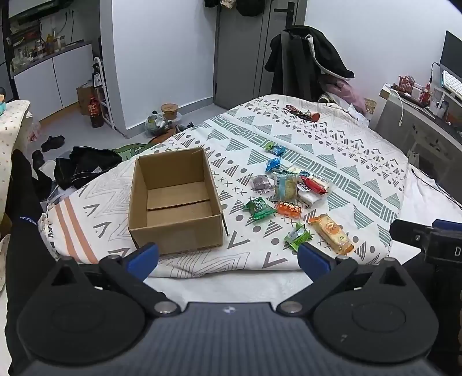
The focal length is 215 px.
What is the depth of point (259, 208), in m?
0.438
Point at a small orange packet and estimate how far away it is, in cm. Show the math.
Pixel: (289, 208)
Edge pixels: (276, 206), (301, 213)
Size in the image = √((301 − 276)² + (213 − 206)²) = 26 px
Actual size ≈ 5.6 cm
Depth = focal length × actual size ÷ size in the image = 215 × 5.6 ÷ 26 = 46.3 cm
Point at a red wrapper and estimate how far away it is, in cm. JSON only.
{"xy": [313, 185], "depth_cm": 47.4}
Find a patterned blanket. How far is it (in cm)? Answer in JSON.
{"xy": [361, 179], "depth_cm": 55.6}
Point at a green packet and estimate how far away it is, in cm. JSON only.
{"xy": [259, 207], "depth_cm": 43.8}
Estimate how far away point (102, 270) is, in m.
0.077
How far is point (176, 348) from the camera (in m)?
0.042
